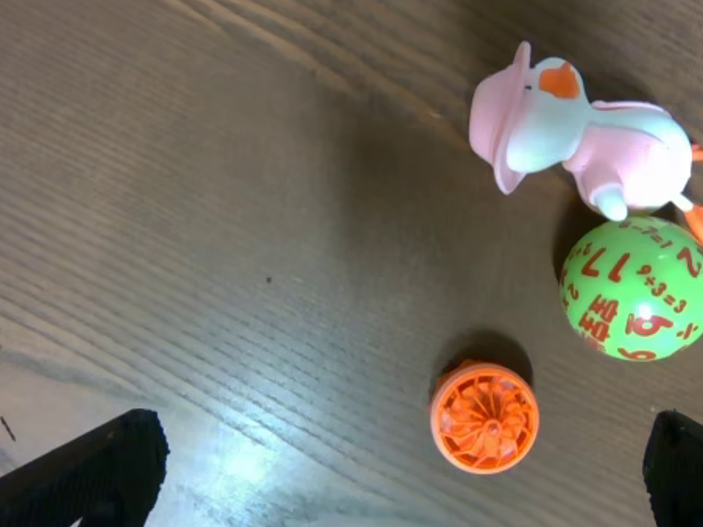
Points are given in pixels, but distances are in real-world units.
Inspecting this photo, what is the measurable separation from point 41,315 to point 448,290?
8.02 inches

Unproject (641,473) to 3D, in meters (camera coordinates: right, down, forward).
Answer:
(0.155, 0.113, 0.258)

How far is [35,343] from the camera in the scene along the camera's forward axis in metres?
0.264

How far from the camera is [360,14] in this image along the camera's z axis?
0.853 ft

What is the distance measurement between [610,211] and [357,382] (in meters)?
0.147

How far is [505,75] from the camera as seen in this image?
0.223 metres

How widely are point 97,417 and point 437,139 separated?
0.726 ft

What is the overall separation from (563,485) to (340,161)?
0.678 ft

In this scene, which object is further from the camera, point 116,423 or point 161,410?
point 161,410

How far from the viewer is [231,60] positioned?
26.1cm

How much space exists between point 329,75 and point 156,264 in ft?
0.425

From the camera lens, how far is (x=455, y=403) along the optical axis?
0.776ft

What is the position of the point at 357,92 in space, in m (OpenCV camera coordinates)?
(0.004, -0.088, 0.260)

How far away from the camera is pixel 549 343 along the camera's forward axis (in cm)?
25.8

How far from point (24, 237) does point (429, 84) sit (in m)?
0.217

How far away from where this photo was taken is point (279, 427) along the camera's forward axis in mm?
262

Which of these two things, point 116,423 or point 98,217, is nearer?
point 116,423

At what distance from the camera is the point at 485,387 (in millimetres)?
236

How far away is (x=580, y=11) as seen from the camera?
0.258 metres

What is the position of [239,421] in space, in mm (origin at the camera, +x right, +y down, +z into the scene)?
(-56, 80, 262)

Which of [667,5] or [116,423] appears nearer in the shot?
[116,423]
